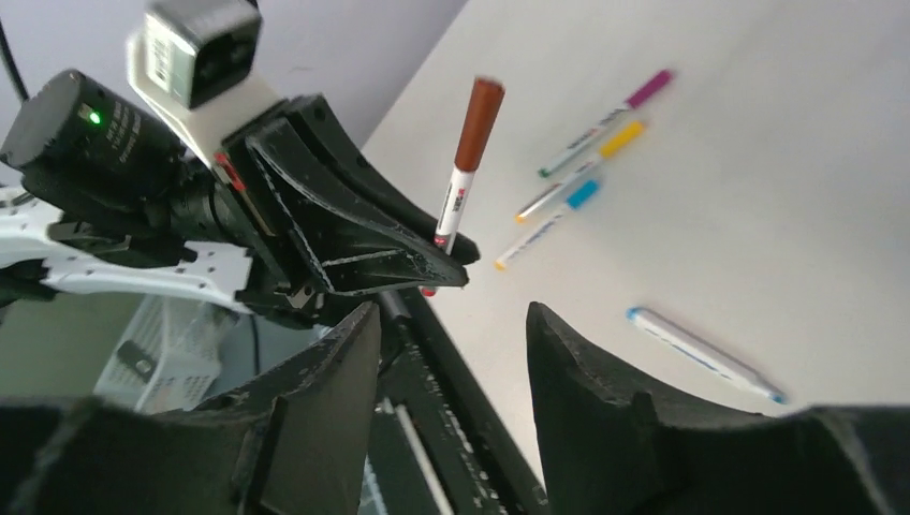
1. Fill the blank with right or left so the sentence is correct for the camera view: 'The gripper is not to the ___ of the white pen at 700,351.'
right
2. If the hand sits mid-frame, which side of it, left or right, has less room to spare because of the white pen at 700,351?
right
3. From the wrist camera's view, if the gripper slides right, is it moving away from or toward the yellow-ended pen at 633,129?
toward
